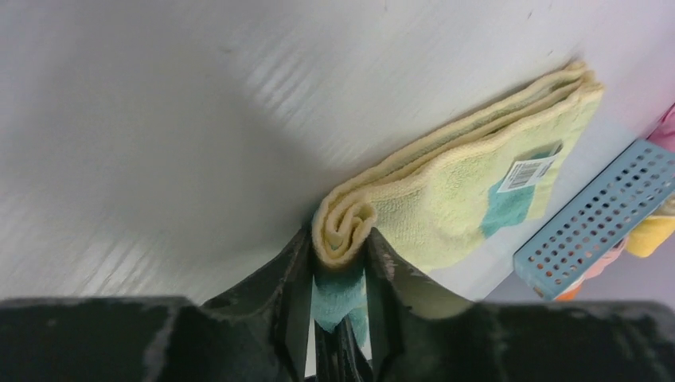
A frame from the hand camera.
forward fingertip travel left to the towel seen at column 425, row 196	23 mm
the towel seen at column 425, row 196 lateral offset from the fingertips	Right by 42 mm
